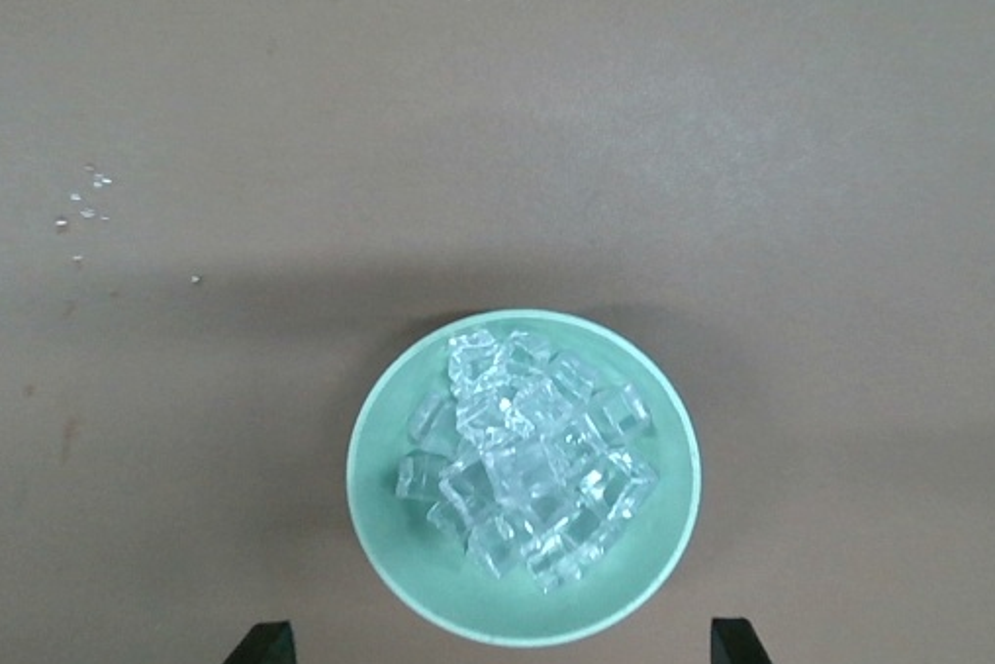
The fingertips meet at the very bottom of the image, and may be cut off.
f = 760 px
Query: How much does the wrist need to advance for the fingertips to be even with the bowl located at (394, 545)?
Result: 14.0 cm along the approach axis.
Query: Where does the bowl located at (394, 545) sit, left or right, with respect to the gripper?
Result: Left, that's it.
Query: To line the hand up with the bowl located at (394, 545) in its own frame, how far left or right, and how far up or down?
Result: It's 5.2 cm left and 3.0 cm down in the gripper's frame.
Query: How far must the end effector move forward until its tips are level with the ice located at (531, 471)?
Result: About 15.1 cm.
